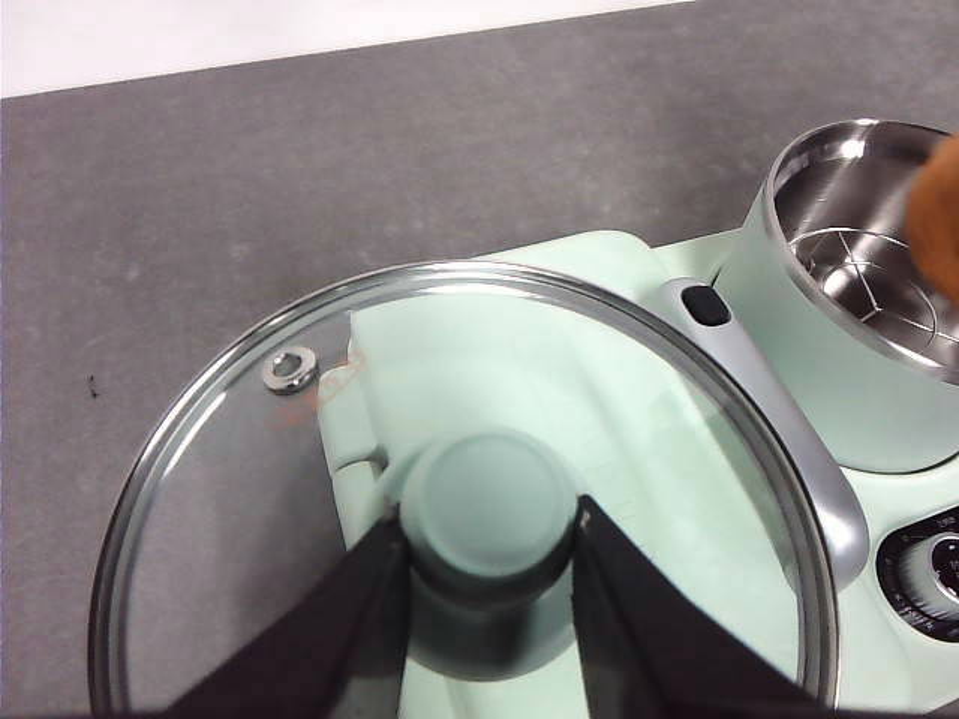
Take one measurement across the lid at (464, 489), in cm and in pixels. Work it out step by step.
True size ≈ 15.0 cm
Edges: (126, 489), (800, 489)
Apparent size = 800 − 126 = 674 px
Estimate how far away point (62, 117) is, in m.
0.504
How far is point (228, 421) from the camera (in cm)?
16.0
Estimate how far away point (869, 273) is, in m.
0.369
